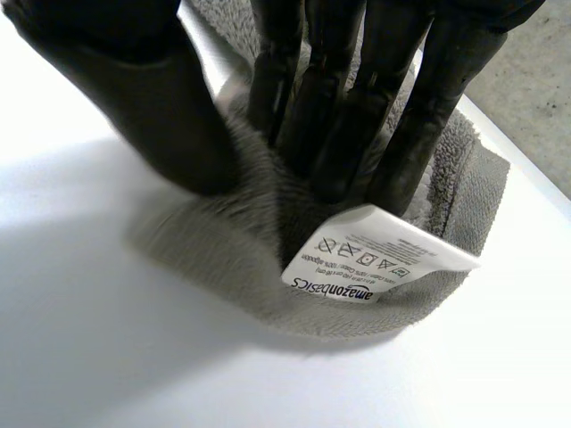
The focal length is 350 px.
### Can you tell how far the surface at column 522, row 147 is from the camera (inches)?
23.7 in

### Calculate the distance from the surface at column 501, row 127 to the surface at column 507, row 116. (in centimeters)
1.9 cm

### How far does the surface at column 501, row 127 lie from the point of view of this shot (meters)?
0.616 m

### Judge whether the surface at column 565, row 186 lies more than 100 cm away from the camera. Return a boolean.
false

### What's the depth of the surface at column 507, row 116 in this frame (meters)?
0.611 m

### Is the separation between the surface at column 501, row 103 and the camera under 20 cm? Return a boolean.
false

